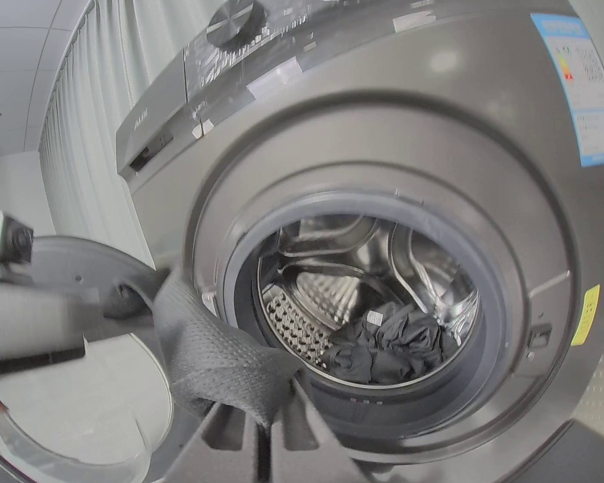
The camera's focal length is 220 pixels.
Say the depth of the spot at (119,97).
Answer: 90 centimeters
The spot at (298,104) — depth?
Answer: 17 centimeters
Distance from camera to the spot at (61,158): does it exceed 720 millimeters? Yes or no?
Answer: yes
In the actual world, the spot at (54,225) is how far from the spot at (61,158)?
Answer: 154 centimeters
